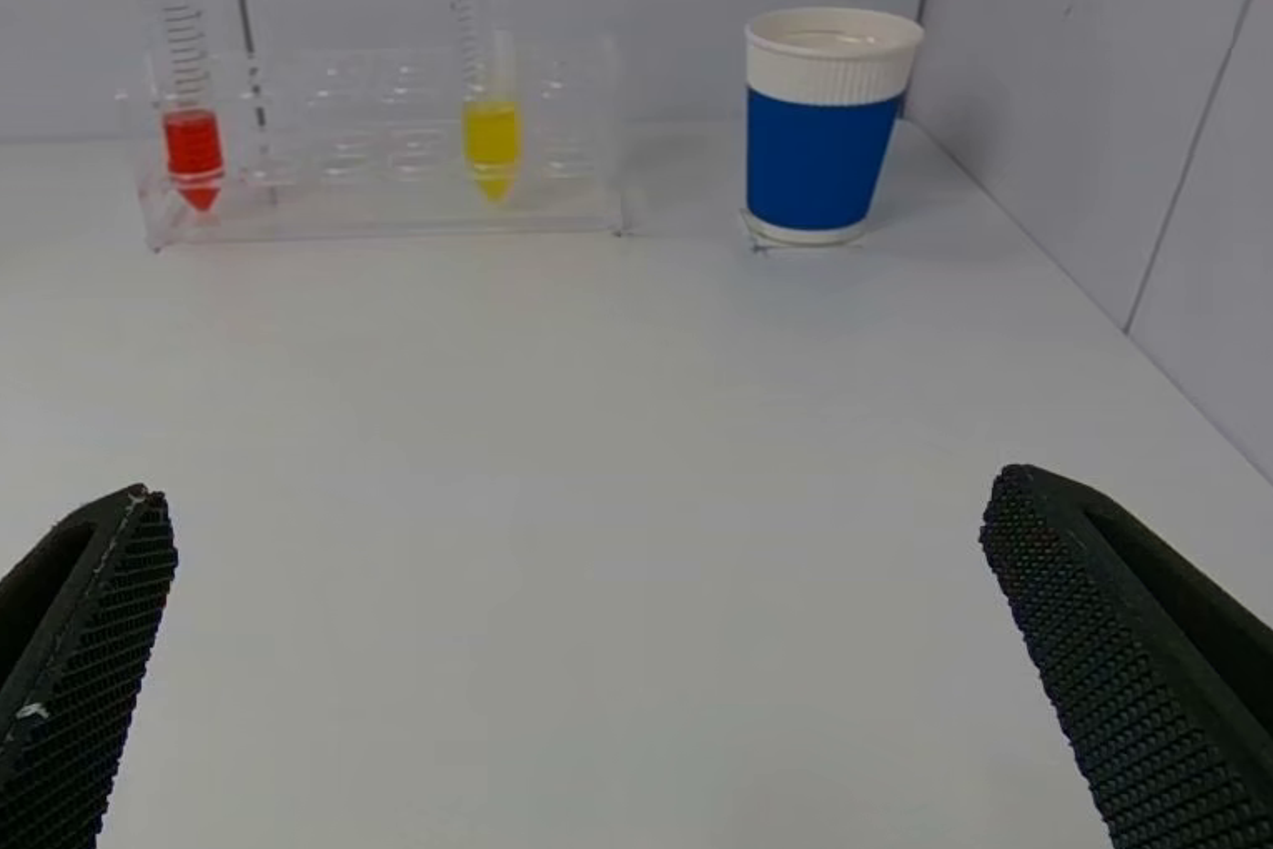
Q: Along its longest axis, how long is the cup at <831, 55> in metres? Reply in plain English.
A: around 0.110 m
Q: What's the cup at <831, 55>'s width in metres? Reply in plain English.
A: Approximately 0.063 m.
